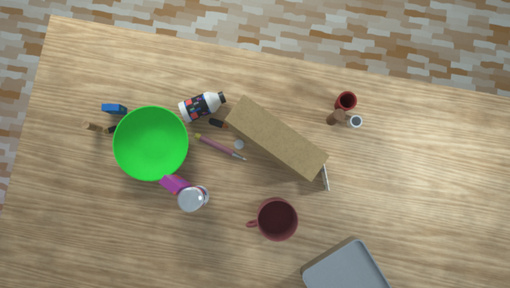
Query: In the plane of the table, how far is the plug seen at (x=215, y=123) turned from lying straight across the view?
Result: 19 degrees.
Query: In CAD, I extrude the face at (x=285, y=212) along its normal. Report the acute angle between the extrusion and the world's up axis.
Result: 0 degrees.
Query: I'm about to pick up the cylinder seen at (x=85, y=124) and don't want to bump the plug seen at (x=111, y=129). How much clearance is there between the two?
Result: 0.5 cm.
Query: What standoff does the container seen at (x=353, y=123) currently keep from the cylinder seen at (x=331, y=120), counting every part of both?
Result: 2.6 cm.
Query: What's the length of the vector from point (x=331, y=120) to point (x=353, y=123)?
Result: 8.2 cm.
